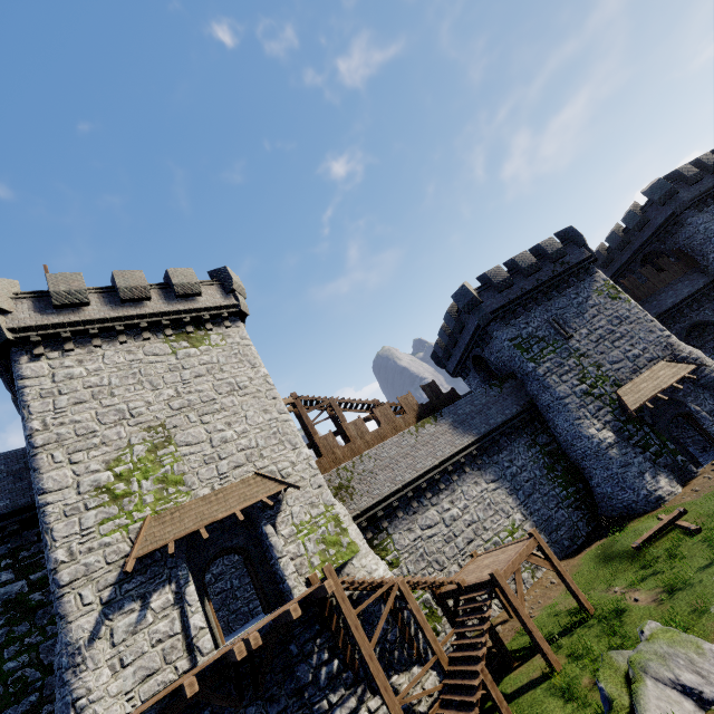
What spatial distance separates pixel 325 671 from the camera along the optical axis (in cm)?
1222

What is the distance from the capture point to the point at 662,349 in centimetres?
2367

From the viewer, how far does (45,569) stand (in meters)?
13.3

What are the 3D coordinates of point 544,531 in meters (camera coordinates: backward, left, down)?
(-20.16, -10.61, 9.86)

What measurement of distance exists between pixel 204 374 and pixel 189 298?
15.6 ft

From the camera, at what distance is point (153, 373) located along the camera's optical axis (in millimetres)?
16484

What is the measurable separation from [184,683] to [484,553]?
1288 centimetres

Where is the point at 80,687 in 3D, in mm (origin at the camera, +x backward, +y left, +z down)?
(-9922, 7674, 9193)

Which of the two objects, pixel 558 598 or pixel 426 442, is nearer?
pixel 558 598

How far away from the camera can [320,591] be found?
485 inches

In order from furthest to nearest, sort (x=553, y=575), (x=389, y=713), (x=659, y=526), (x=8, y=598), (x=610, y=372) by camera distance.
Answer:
(x=610, y=372) → (x=553, y=575) → (x=659, y=526) → (x=8, y=598) → (x=389, y=713)

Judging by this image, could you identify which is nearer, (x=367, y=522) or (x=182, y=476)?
(x=182, y=476)

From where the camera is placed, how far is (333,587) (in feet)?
39.4

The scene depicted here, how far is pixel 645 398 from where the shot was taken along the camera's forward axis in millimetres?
21453

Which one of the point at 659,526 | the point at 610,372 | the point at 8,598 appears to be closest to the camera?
the point at 8,598

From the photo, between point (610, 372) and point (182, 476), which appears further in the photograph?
point (610, 372)

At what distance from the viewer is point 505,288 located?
25.3m

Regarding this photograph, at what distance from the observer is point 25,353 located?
582 inches

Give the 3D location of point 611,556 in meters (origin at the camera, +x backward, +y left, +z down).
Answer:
(-16.95, -12.11, 9.46)

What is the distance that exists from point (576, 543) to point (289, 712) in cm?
1689

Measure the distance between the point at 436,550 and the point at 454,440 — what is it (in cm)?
614

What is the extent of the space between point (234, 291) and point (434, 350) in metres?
20.5

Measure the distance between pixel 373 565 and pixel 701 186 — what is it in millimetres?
38265
